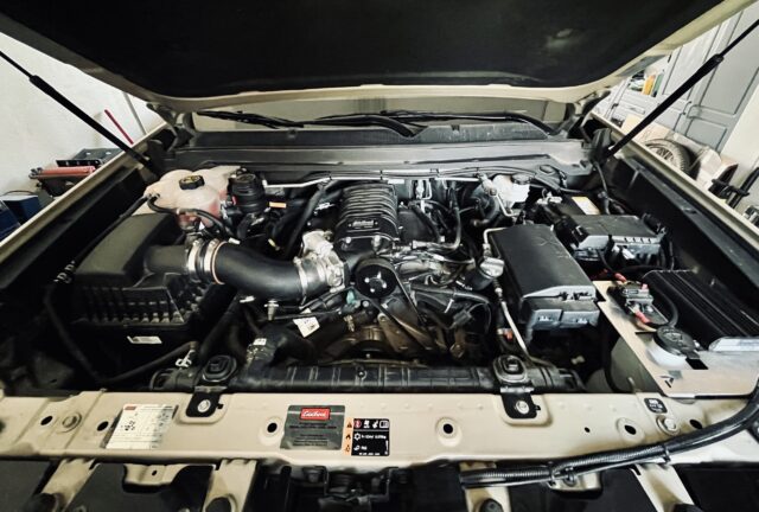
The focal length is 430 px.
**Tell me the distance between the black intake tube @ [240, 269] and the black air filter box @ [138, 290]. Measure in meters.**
0.230

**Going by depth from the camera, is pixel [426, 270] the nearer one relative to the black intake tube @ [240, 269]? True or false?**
False

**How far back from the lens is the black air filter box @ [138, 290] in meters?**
0.902

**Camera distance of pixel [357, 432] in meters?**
0.700

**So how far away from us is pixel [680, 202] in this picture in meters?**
1.112

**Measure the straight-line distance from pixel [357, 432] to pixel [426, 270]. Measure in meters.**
0.477

